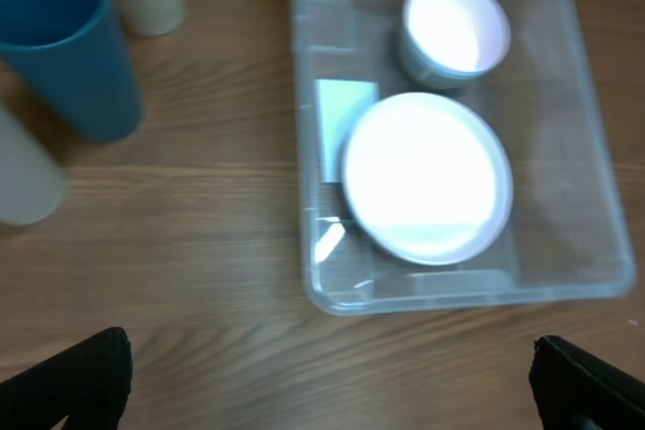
From the camera's view, which side of the blue cup at <39, 18>, right or left, is nearer to the gripper?
right
Which way, right or left, should the blue cup at <39, 18> be pushed, as seen from the camera, to bring it to the middle of the picture?
right
